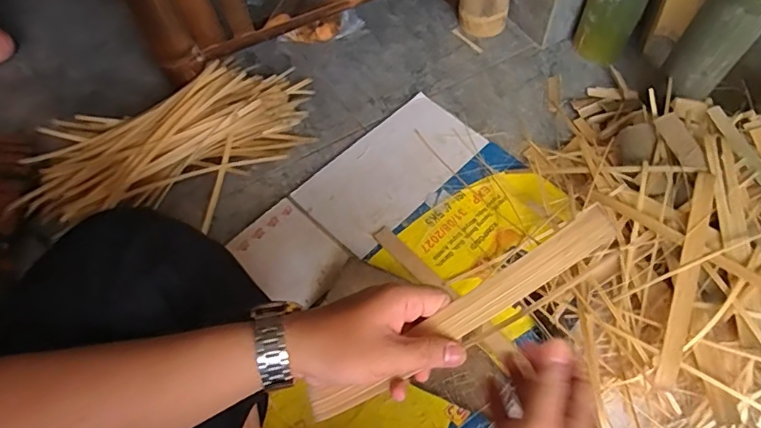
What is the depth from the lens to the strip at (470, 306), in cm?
39.1
